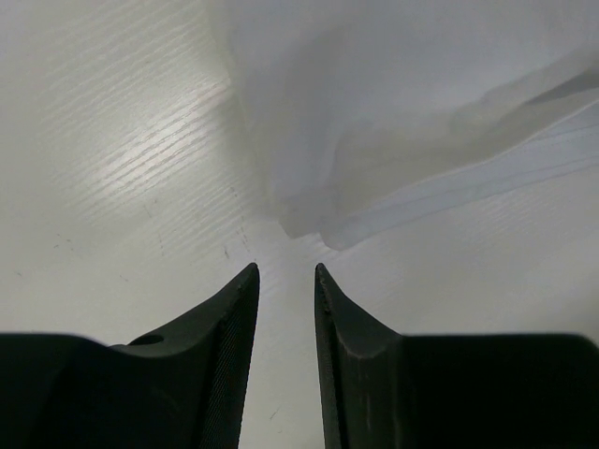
Seen from the camera, the spot at (63, 63) lies at a depth of 8 inches.
The camera sees the spot at (295, 345) at a depth of 11 inches.
In this image, the depth of the spot at (299, 130) is roughly 9 inches.
The camera is separated from the spot at (445, 291) by 11 inches.
